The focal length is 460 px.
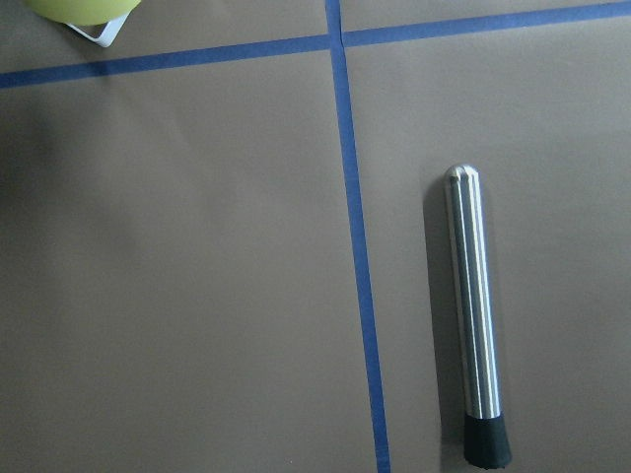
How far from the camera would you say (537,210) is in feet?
1.061

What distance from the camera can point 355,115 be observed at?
314mm

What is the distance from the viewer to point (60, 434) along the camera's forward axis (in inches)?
12.99

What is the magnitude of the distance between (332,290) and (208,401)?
0.396ft

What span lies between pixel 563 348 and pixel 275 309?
0.693 feet

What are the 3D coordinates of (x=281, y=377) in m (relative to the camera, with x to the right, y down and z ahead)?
(-0.025, 0.100, 0.330)

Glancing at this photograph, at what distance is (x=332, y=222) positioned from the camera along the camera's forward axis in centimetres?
32.0

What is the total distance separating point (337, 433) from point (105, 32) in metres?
0.316

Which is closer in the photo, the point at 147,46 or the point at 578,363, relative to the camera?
the point at 147,46

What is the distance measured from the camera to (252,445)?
335 millimetres

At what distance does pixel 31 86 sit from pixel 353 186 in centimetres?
22.7

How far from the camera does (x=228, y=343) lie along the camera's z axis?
327mm

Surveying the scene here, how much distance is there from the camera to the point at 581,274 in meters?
0.329

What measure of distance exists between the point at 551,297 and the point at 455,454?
13.6cm

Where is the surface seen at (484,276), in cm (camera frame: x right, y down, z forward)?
(11.4, 2.5, 31.0)

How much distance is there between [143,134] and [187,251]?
0.085 m

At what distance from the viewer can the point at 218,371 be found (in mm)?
329

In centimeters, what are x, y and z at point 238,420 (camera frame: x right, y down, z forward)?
(-5.6, 13.1, 33.3)

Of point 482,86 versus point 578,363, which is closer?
point 482,86

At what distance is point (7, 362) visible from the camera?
32.4 centimetres

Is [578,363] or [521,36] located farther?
[578,363]
